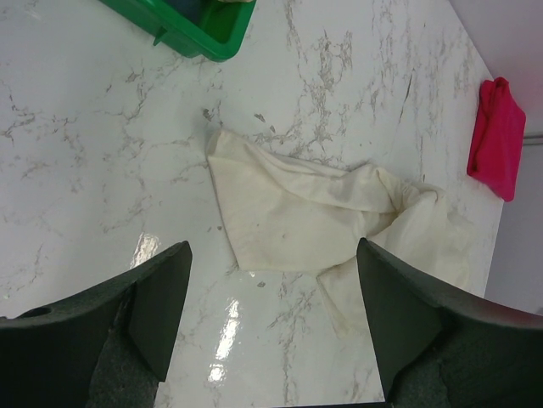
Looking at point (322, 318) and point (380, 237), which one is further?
point (380, 237)

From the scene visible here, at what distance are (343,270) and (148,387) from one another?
1.149 feet

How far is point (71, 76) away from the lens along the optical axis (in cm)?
24.7

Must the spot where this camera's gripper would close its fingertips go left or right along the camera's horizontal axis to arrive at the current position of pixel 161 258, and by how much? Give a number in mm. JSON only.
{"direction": "left", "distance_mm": 39}

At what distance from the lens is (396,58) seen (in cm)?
50.2

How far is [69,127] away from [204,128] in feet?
0.366

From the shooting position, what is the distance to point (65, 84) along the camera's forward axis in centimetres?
24.5

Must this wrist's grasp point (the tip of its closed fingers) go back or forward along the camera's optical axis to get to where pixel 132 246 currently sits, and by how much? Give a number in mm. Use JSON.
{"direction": "forward", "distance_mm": 135}

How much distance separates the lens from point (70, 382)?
0.064 meters

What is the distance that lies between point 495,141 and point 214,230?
648 millimetres

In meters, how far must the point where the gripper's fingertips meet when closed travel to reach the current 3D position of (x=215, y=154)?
0.186

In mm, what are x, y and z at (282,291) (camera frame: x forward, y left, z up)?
(394, -7, -101)

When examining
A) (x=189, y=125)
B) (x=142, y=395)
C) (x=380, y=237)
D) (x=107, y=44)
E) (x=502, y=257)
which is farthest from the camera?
(x=502, y=257)

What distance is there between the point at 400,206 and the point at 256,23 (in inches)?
12.69

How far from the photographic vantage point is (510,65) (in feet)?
2.272

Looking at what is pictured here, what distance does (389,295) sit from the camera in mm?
106

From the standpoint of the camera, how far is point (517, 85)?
29.11 inches

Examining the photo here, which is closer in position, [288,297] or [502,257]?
[288,297]

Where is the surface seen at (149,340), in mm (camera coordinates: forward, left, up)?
(100, 38, -41)

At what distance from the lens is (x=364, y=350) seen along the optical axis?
1.667 feet

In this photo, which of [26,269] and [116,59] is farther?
[116,59]

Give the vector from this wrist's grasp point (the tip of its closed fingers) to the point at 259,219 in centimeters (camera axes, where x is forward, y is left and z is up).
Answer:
(21.3, 1.7, 0.3)

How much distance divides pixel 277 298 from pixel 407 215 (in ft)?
0.756

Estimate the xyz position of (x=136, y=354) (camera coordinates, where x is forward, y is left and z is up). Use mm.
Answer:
(91, 38, -41)

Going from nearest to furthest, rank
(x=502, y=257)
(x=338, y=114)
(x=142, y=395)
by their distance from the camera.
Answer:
1. (x=142, y=395)
2. (x=338, y=114)
3. (x=502, y=257)

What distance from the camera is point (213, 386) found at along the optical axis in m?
0.346

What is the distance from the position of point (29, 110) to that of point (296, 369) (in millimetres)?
388
